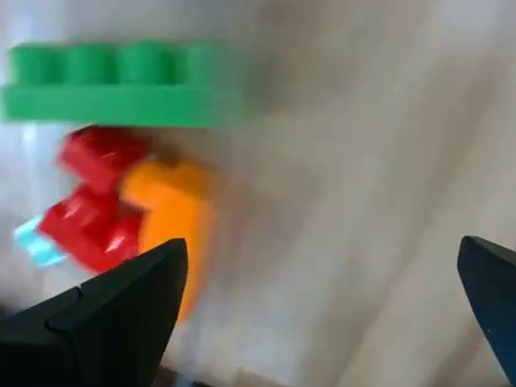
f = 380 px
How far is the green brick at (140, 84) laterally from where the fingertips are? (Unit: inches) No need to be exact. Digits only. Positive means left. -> 3
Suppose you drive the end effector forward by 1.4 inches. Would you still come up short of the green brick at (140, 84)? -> yes
